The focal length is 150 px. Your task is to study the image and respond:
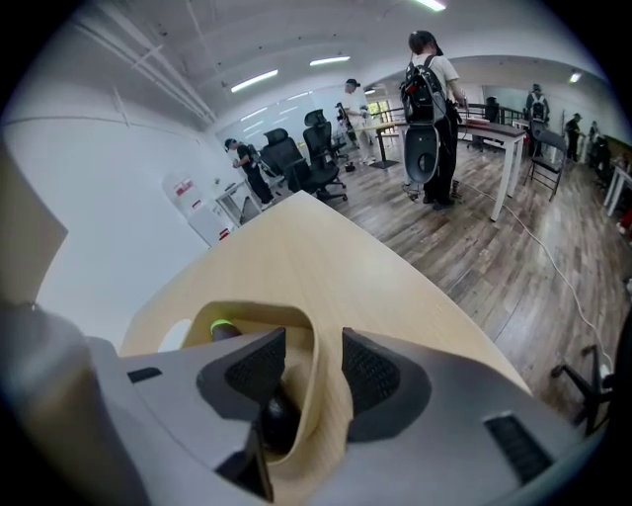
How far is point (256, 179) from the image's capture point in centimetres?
255.7

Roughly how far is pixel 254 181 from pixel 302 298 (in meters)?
3.04

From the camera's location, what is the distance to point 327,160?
185.0 centimetres

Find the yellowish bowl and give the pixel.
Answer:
(310, 336)

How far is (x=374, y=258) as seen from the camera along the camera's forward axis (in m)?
0.17

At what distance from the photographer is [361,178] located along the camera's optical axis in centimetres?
219.4

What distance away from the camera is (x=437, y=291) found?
0.12 meters

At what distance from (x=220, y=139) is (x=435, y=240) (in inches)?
195.25

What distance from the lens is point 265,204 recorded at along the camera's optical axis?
2.89 m

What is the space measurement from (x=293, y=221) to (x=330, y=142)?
6.620 ft

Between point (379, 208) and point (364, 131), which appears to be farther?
point (364, 131)

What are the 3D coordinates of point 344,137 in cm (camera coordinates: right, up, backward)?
(70.7, 291.8, -312.8)

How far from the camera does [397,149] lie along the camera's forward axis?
9.013 ft

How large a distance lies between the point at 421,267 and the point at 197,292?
1.11 metres

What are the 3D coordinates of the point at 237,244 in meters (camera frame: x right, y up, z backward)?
(-0.194, 0.025, -0.343)

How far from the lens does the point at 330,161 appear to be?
1.84m

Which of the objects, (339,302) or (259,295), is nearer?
(339,302)

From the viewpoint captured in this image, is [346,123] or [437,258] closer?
[437,258]
